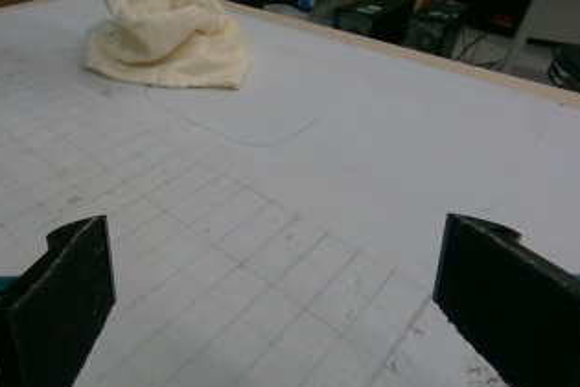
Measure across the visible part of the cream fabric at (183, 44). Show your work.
Physical size ≈ 15.6 cm
Edges: (85, 44), (245, 44)
Size in the image = 245 - 85 = 160 px
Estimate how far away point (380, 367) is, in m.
0.159
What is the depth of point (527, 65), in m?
1.827
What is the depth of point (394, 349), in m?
0.165
